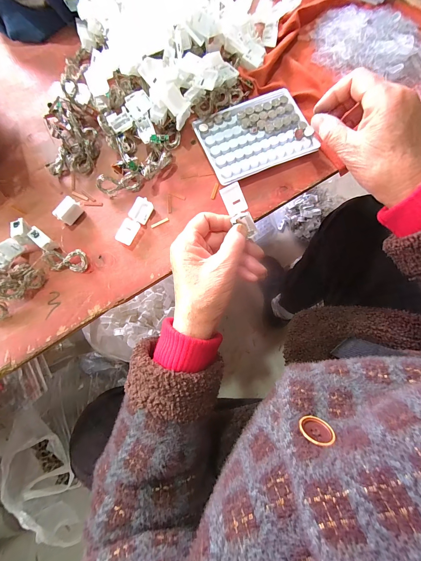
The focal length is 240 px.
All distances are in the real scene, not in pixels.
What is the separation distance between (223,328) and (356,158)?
616 mm

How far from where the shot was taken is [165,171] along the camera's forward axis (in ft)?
0.97

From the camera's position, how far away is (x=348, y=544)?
11.8cm

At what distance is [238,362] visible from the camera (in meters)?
0.74

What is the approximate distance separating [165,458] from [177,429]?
0.080 ft

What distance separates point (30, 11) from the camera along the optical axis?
32.5cm

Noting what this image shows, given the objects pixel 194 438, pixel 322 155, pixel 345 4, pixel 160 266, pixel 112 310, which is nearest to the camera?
pixel 194 438

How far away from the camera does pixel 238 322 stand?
79.0 centimetres

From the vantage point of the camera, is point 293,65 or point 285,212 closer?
point 293,65

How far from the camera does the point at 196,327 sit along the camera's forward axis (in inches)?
8.17

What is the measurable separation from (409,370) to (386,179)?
0.563 ft

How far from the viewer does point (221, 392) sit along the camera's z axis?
71.2 cm

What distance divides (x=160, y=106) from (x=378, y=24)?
1.056 ft

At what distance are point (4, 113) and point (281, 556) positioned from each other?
526mm

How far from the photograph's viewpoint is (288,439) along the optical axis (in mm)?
165

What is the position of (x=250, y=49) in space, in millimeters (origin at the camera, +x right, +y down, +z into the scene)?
(52, -302, 318)

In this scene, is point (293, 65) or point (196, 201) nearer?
point (196, 201)

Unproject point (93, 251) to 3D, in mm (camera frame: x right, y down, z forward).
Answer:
(-133, -33, 278)

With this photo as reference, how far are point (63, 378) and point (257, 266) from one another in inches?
27.38

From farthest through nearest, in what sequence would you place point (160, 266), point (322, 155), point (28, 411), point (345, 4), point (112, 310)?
point (112, 310)
point (28, 411)
point (345, 4)
point (322, 155)
point (160, 266)

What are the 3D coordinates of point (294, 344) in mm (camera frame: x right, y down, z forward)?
(123, 94, 357)

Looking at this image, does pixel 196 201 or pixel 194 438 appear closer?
pixel 194 438

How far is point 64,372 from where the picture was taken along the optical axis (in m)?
0.70
